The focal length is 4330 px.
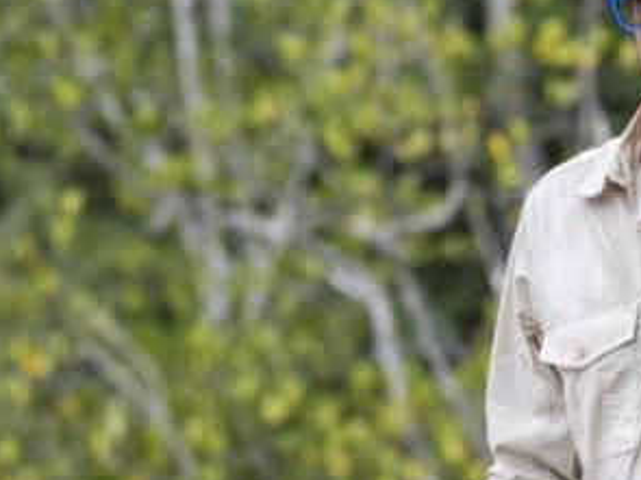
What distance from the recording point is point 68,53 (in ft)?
64.8

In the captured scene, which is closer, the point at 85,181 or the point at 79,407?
the point at 79,407

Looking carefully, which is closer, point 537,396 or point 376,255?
point 537,396

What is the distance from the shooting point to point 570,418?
5869mm

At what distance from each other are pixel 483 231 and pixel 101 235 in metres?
6.21

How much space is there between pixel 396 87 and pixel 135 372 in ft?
13.9

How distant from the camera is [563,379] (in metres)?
5.86

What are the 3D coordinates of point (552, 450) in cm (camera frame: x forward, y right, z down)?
(598, 32, 29)

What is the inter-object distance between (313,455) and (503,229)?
7827 millimetres

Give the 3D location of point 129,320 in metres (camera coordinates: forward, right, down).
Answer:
(25.42, -1.12, 0.47)

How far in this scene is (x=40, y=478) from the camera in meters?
20.7

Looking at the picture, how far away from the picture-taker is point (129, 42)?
771 inches

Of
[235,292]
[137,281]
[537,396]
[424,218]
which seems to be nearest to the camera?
[537,396]

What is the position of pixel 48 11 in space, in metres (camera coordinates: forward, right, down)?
(20.01, -1.25, -1.05)

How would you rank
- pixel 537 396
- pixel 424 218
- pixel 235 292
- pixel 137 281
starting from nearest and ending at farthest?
1. pixel 537 396
2. pixel 424 218
3. pixel 235 292
4. pixel 137 281

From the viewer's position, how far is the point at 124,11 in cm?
2087

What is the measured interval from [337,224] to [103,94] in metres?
1.41

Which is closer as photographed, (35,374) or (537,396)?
(537,396)

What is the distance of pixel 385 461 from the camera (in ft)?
59.5

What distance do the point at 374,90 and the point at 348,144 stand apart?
0.34 m

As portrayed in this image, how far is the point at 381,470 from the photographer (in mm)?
19107

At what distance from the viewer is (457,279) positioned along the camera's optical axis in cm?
2883

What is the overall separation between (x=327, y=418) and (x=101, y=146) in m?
1.95
